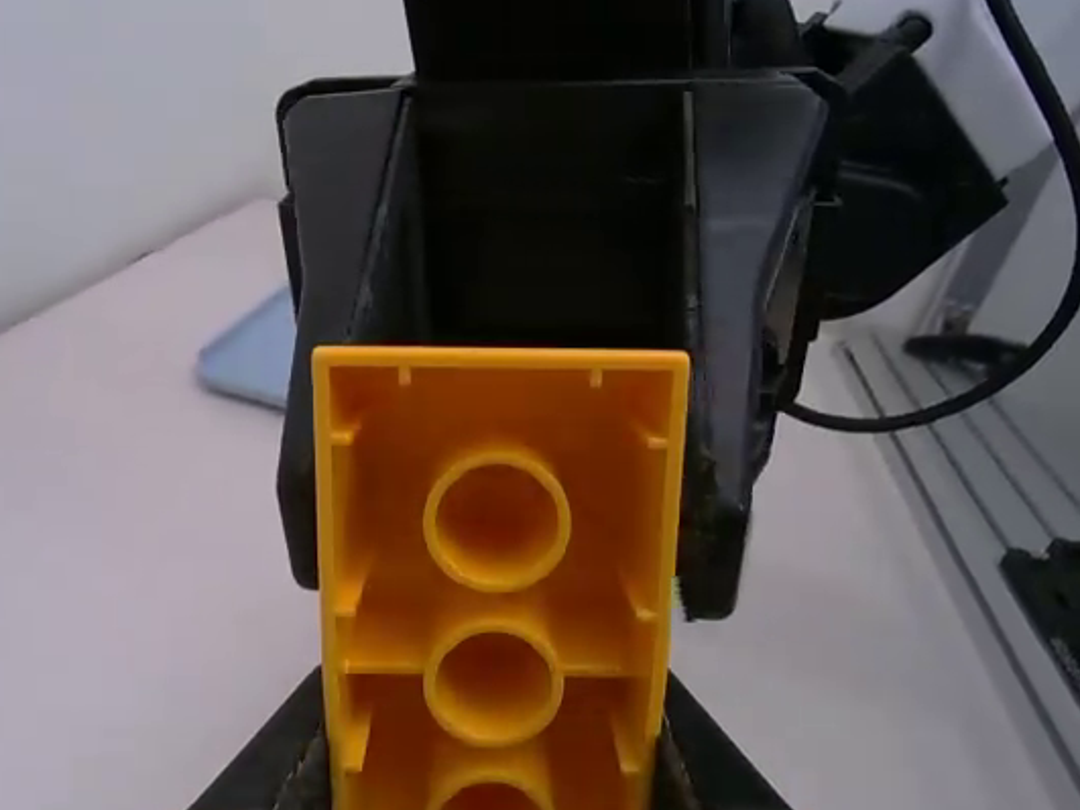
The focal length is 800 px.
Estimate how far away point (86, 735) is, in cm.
31.0
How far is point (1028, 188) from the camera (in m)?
0.776
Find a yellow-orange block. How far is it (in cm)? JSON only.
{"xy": [503, 483], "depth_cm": 8.0}
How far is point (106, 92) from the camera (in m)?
0.638
